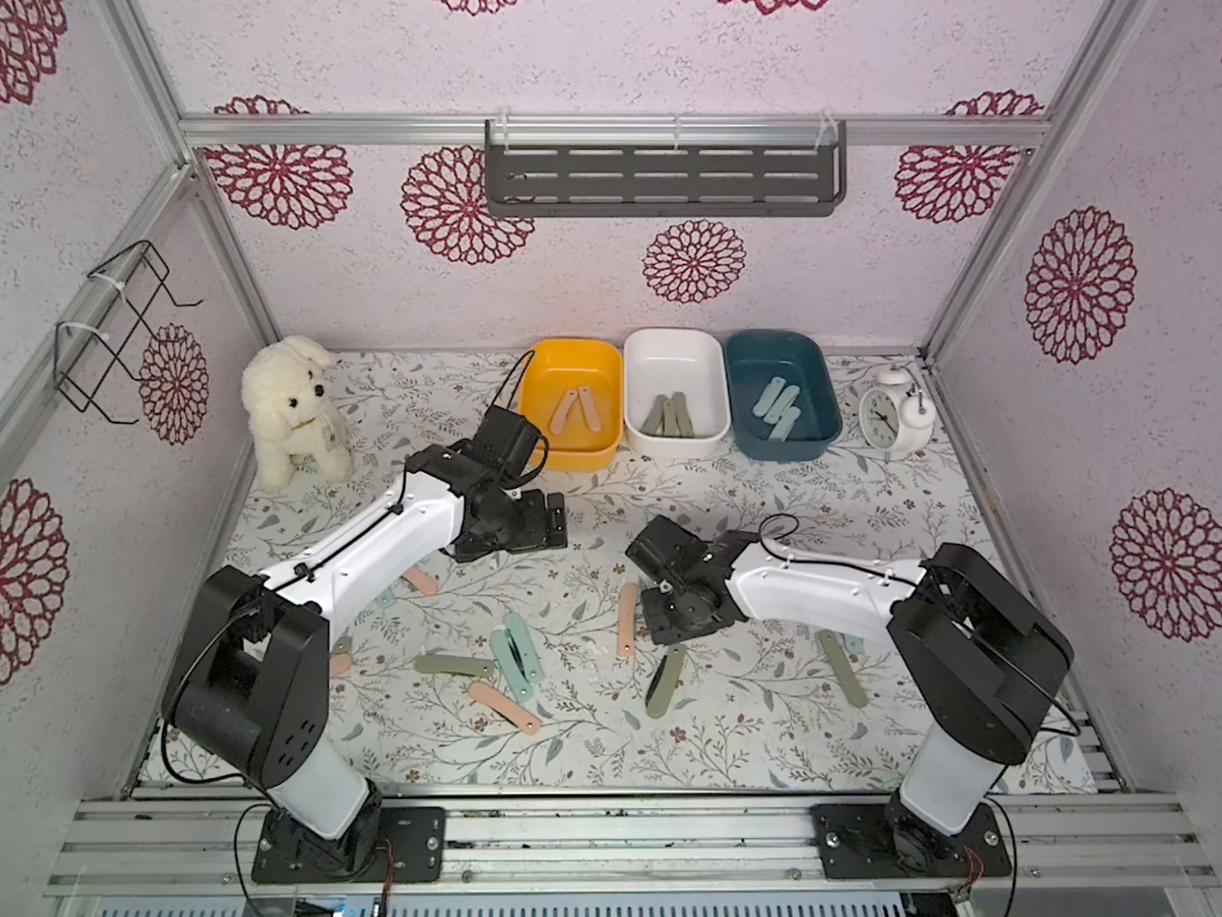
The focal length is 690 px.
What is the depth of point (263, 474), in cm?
105.2
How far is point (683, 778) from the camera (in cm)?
80.2
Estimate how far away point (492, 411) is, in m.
0.722
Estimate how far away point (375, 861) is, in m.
0.737
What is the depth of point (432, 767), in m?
0.811
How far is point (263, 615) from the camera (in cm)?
48.2
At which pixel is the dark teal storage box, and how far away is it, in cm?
(756, 359), 119.1 cm
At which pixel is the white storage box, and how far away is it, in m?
(664, 360), 1.217 m
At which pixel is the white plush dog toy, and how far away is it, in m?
(289, 411), 0.930 m
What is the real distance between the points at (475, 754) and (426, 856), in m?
0.112
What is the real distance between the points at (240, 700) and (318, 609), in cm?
7.8
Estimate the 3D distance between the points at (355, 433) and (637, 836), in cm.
71.0
